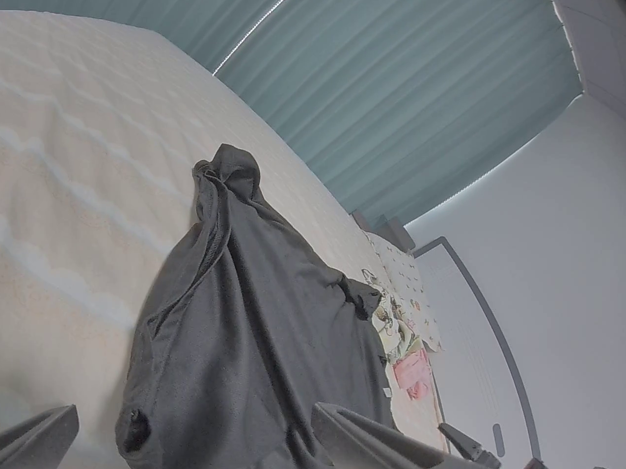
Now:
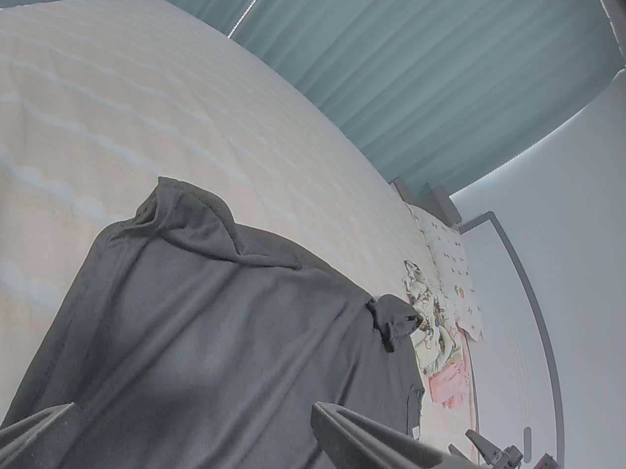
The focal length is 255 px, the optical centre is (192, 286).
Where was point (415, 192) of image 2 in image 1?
[371, 223]
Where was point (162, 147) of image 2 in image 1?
[168, 134]
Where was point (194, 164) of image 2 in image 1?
[192, 150]
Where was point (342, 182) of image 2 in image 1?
[306, 197]
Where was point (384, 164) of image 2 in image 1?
[344, 196]
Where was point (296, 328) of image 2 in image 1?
[275, 276]
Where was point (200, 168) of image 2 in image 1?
[196, 154]
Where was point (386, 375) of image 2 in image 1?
[353, 343]
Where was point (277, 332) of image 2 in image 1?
[259, 273]
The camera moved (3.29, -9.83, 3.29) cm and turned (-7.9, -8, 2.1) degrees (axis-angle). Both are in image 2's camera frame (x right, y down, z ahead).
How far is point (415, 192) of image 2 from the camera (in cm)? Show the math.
Match in image 1: (371, 223)
Lens distortion: too large to triangulate
Estimated depth: about 136.2 cm
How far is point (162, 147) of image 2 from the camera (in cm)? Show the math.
Match in image 1: (168, 134)
Lens distortion: too large to triangulate
Estimated depth: about 25.0 cm
